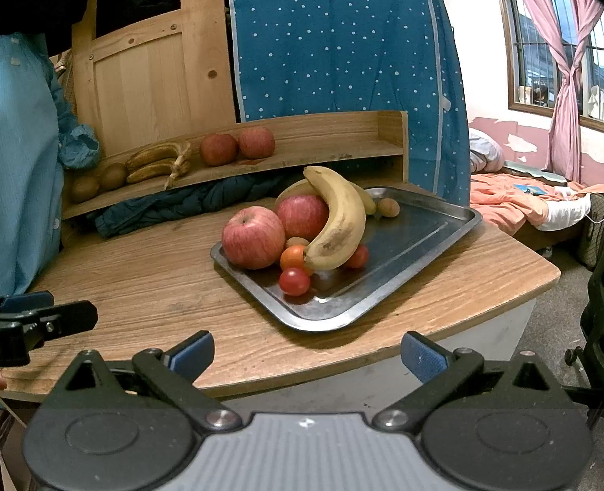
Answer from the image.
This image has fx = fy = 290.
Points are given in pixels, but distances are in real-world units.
Distance between pixel <172, 202> and pixel <262, 42> please
Tell me briefly.
=> About 35.4cm, straight-line.
Camera distance of pixel <262, 42>? Tell me briefly.
=> Maybe 46.7cm.
What's the z-distance of pixel <172, 202> from the camera? Tell me briefly.
=> Somewhere near 45.6cm.
Estimate, in the real 3D scene, the distance from pixel <254, 53> to pixel <455, 241>. Tell me briefly.
=> ~49.5cm
If you stretched a string from pixel <282, 87> straight to pixel <274, 151>, how long would it be? Tell me briefly.
=> 14.5cm
Can you tell how far pixel <274, 151> is from the camera? Tell me briefly.
=> Looks like 51.8cm.
